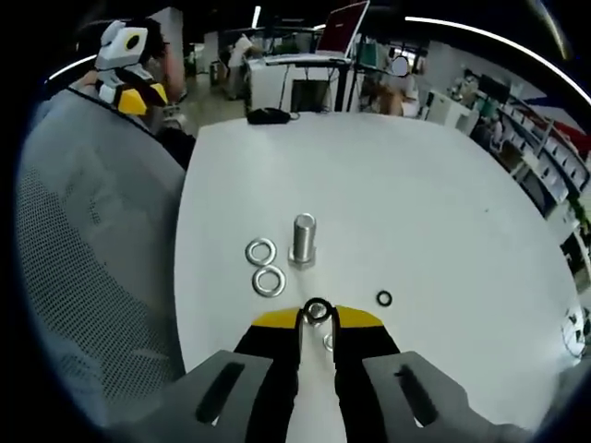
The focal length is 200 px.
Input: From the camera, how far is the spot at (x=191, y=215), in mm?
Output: 249mm
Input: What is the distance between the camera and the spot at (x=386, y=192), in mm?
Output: 308mm
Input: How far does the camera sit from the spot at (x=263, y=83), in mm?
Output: 1737mm
